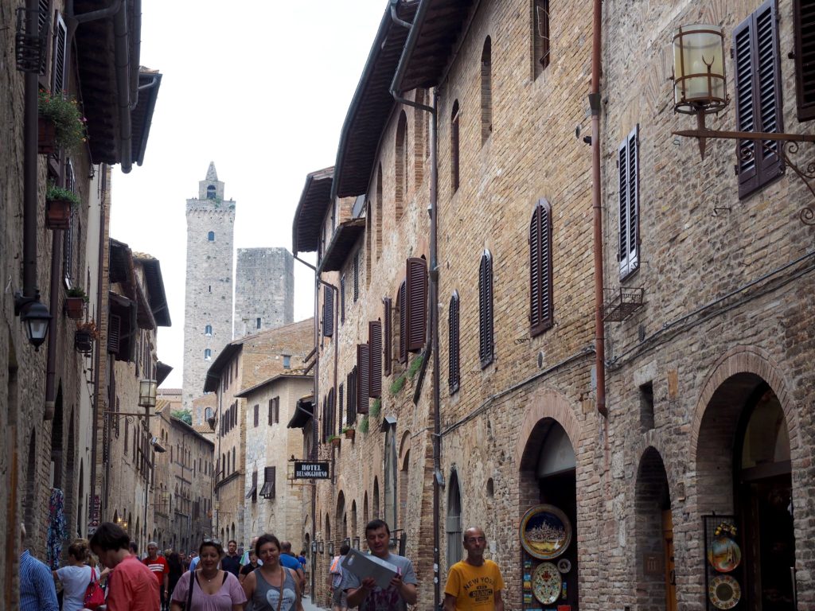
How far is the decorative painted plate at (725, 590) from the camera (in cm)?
969.5
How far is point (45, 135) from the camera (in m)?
11.586
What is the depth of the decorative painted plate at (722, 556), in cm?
971.9
